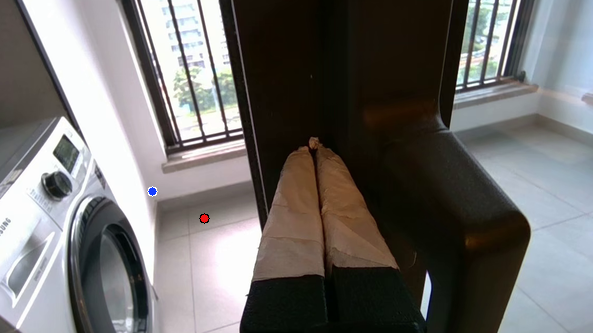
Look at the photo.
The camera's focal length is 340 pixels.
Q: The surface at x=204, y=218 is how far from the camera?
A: 1.7 m
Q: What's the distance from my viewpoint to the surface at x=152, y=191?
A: 1.8 m
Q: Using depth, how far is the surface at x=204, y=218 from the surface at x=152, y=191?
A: 0.3 m
